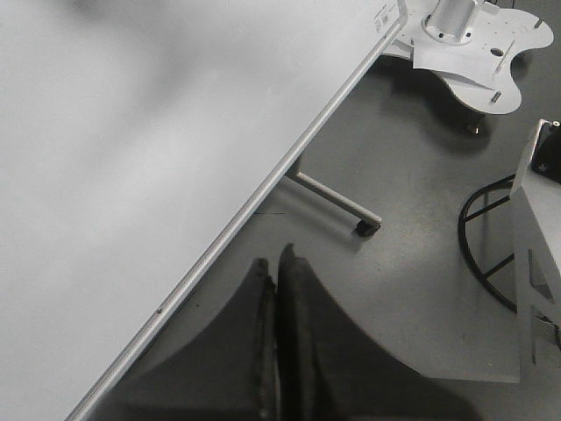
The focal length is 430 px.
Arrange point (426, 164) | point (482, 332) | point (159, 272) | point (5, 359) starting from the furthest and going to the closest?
point (426, 164) > point (482, 332) > point (159, 272) > point (5, 359)

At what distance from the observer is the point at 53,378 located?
1.124 ft

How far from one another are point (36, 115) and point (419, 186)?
1.398 m

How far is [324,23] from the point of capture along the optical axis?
1.745 ft

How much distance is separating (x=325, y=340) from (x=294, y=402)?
0.049 feet

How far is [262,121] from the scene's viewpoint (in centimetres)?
48.2

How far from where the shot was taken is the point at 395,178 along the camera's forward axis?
60.65 inches

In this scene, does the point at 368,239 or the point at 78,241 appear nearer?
the point at 78,241

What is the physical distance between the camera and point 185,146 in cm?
40.7

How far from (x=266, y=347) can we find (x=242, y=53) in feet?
1.276

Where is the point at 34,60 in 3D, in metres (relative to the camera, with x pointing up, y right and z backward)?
(0.090, -0.170, -0.299)

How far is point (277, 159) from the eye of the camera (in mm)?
520

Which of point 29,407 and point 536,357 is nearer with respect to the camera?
point 29,407

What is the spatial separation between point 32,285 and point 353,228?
1155mm

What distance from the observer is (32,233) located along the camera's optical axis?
315 mm

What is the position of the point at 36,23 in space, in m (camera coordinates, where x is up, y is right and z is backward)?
(0.114, -0.167, -0.296)

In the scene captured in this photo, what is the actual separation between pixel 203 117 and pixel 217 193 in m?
0.081

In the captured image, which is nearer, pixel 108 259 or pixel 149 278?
pixel 108 259

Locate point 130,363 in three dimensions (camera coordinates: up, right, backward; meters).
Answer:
(-0.155, -0.136, -0.390)

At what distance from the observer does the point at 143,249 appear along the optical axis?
39.0 cm

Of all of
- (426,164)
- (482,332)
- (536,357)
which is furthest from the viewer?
(426,164)

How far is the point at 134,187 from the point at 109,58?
107 millimetres

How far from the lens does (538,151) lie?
1.556 ft
